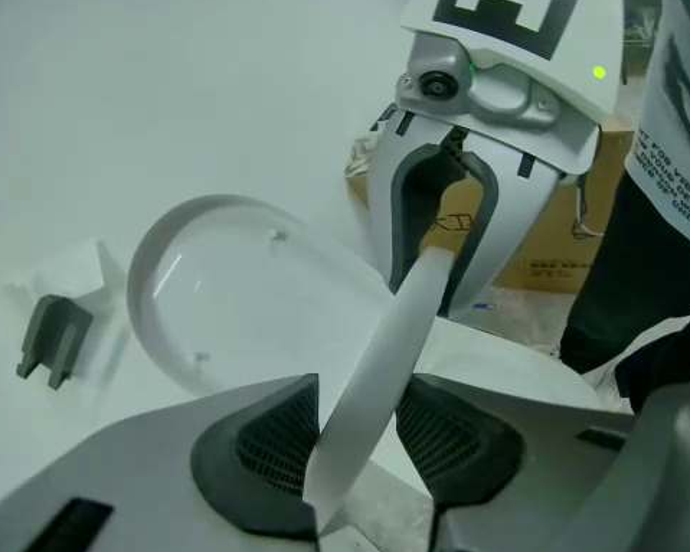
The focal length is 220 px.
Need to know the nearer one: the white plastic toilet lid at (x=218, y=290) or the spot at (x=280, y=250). the white plastic toilet lid at (x=218, y=290)
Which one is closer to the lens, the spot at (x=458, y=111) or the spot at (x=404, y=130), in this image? the spot at (x=458, y=111)
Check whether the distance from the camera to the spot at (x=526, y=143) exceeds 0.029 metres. yes
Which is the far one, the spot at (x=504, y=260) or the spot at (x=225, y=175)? the spot at (x=225, y=175)
